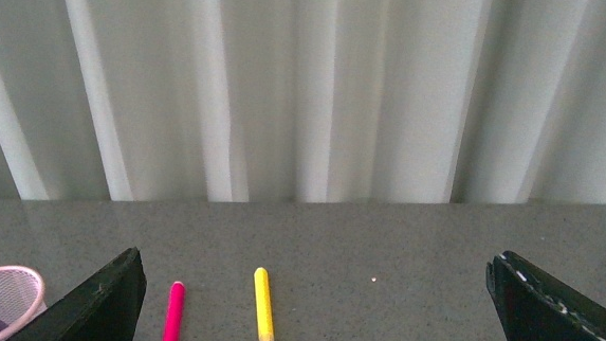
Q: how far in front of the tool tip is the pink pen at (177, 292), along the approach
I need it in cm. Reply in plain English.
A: The gripper's remaining advance to be level with the pink pen at (177, 292) is 26.0 centimetres.
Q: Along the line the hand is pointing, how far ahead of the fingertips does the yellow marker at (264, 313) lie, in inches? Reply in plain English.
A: Along where the gripper points, the separation between its tips and the yellow marker at (264, 313) is 9.0 inches.
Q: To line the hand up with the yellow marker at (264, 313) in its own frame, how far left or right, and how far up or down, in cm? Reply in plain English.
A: To line the gripper up with the yellow marker at (264, 313) in its own frame, it should move 2.0 centimetres to the left and 28.3 centimetres down.
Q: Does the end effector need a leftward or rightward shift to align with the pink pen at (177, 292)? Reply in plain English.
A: From the hand's current position, the pink pen at (177, 292) is to the left.
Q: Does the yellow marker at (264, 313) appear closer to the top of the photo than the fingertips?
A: No.
